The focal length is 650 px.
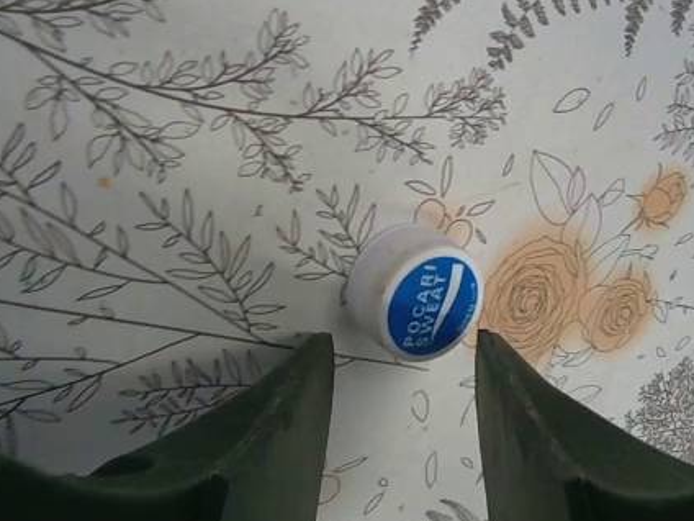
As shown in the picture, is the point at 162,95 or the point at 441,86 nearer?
the point at 162,95

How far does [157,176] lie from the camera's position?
0.406 feet

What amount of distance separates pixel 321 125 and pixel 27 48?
53 millimetres

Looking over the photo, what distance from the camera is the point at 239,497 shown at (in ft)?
0.228

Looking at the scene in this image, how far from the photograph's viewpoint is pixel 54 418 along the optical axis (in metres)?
0.131

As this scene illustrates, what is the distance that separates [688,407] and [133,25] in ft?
0.781

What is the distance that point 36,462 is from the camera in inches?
5.23

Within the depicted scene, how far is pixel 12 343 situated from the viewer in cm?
12.3

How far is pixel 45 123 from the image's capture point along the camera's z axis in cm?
11.3

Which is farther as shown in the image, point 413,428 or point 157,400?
point 413,428

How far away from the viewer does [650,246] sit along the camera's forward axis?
198mm

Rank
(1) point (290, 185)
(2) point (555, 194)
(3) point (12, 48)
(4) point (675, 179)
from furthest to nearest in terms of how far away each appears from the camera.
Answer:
(4) point (675, 179) → (2) point (555, 194) → (1) point (290, 185) → (3) point (12, 48)

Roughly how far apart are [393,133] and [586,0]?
0.200 ft

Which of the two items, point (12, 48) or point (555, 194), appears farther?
point (555, 194)

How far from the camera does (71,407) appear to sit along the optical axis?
13.2 centimetres

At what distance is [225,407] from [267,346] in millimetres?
47

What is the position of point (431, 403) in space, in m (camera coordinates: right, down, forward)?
(0.024, 0.040, 0.178)

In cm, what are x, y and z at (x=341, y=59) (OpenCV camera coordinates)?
(-0.1, -4.1, 13.1)

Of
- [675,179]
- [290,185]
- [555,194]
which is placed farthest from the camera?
[675,179]

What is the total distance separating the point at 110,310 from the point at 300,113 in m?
0.053

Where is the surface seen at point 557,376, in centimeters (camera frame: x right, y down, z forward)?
(6.7, 3.7, 19.8)

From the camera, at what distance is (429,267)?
0.461 ft
